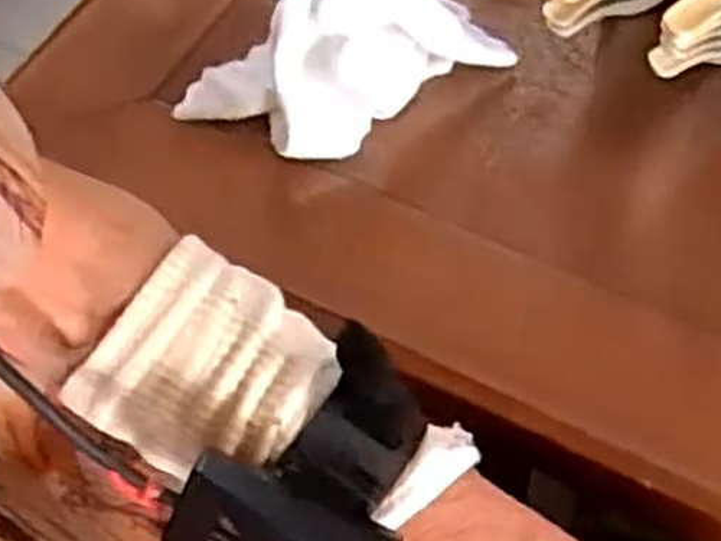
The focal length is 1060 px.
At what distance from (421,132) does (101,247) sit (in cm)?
20.6

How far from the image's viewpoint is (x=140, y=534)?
1.494 ft

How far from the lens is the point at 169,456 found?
36.9cm

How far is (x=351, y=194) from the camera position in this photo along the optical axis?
505mm

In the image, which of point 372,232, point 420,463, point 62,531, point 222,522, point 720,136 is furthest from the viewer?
point 720,136

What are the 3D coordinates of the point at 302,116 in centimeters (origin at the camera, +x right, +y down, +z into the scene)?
(-2.7, -7.2, 49.2)

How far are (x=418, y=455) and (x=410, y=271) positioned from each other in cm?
14.7

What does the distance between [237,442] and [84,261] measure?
0.08 meters

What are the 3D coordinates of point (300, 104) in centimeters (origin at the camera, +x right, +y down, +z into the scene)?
(-2.8, -7.8, 49.4)

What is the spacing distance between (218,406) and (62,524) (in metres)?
0.10

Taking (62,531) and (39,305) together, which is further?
(62,531)

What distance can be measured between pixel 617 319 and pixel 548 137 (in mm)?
101

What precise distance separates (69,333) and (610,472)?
219 mm

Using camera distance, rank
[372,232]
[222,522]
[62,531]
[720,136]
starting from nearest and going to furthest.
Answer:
1. [222,522]
2. [62,531]
3. [372,232]
4. [720,136]

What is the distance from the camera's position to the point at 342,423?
1.153 ft

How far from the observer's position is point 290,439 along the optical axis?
0.35m

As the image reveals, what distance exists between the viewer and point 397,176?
0.50 m

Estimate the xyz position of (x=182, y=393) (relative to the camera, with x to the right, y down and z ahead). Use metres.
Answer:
(-0.060, 0.041, 0.359)

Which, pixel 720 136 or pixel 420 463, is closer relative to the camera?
pixel 420 463

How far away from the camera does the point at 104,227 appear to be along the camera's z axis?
14.23 inches

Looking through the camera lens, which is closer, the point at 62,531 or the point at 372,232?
the point at 62,531

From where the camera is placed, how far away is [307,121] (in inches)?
19.30

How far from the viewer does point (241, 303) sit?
36.5cm
